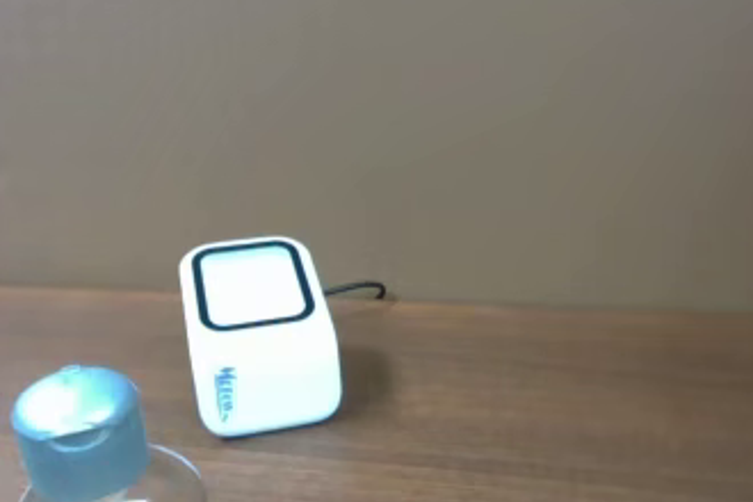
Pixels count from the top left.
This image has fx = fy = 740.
The white barcode scanner measures 8.7 centimeters across.
The distance from the camera to the white barcode scanner is 46.4 centimeters.
